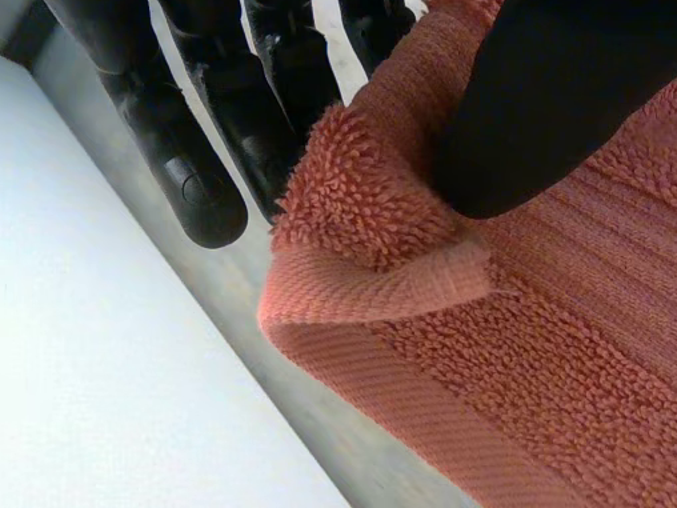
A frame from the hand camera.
**Nearer to camera: the spot at pixel (160, 378), or the spot at pixel (23, 83)?**
The spot at pixel (160, 378)

**How far into the scene is the spot at pixel (85, 195), counting from the camera (centimetres)?**
~81.1 centimeters

**From where this photo was taken, how far away is the spot at pixel (8, 255) (centimetres)?**
~54.9 centimeters

